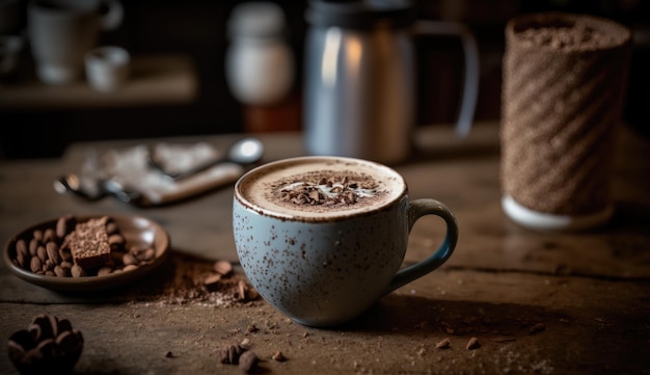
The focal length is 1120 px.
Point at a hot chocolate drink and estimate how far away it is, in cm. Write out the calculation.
Position in the image: (330, 235)
Opposite edges: (233, 231), (455, 241)
Apparent span = sqrt((455 - 233)^2 + (241 - 231)^2) = 222 px
Real span ≈ 12.4 cm
Distance from the camera = focal length * real span / apparent span = 1120 * 12.4 / 222 = 62.6 cm
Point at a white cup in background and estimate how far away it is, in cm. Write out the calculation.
Position in the image: (107, 68)
Opposite edges: (92, 87), (122, 48)
Apparent span = sqrt((122 - 92)^2 + (87 - 48)^2) = 49 px
Real span ≈ 5.1 cm
Distance from the camera = focal length * real span / apparent span = 1120 * 5.1 / 49 = 116.6 cm
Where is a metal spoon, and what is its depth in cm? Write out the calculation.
Position in the image: (233, 156)
Opposite edges: (156, 168), (263, 149)
Apparent span = sqrt((263 - 156)^2 + (168 - 149)^2) = 109 px
Real span ≈ 8.5 cm
Distance from the camera = focal length * real span / apparent span = 1120 * 8.5 / 109 = 87.3 cm
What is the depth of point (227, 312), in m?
0.67
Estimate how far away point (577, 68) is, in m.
0.73
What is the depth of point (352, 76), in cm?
84.5
